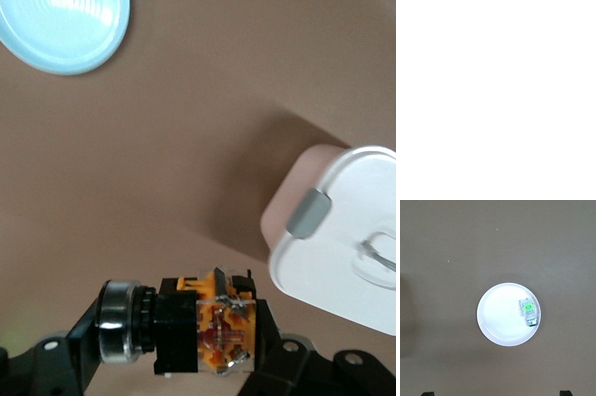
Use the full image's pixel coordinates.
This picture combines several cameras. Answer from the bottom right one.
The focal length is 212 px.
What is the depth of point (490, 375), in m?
0.65
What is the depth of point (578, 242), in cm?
60.2
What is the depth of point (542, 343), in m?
0.64
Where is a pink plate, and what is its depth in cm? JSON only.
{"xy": [509, 314], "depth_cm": 62.1}
